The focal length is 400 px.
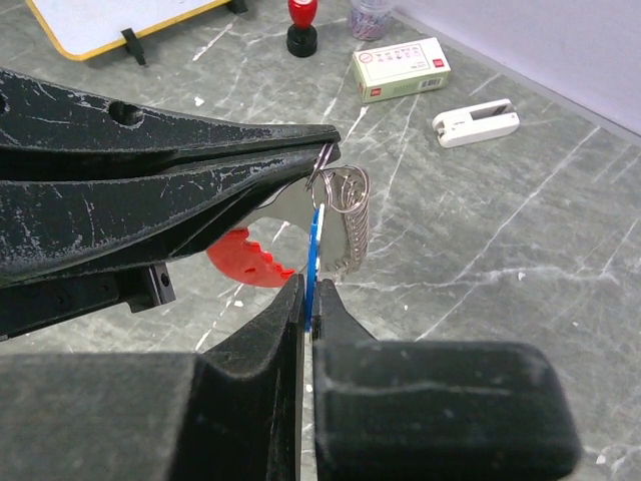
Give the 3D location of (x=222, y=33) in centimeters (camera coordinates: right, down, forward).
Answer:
(-14.1, -27.4, 52.6)

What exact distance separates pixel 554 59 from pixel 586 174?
16.0cm

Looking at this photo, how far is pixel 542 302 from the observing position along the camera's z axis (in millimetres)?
437

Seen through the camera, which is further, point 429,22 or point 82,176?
point 429,22

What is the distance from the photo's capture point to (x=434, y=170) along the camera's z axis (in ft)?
1.578

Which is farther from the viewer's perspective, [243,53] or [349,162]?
[243,53]

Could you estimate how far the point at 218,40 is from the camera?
52.1 centimetres

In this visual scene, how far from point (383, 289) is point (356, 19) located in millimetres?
355

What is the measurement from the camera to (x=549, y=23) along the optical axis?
483mm

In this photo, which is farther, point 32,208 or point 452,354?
point 32,208

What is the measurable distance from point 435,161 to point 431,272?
14.1 cm

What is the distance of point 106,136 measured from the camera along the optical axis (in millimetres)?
105

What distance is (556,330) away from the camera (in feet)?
1.405

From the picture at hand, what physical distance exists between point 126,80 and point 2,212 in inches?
19.19

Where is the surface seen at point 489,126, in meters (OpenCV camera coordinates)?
(0.196, -0.135, 0.476)

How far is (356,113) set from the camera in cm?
49.9

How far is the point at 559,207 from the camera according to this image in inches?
18.79

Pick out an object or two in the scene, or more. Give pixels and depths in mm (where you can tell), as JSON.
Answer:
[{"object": "red keyring", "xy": [243, 263]}, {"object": "white box", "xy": [402, 71], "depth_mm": 481}, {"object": "blue-headed key", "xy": [314, 252], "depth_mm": 147}, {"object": "white block", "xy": [476, 123], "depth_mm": 475}]
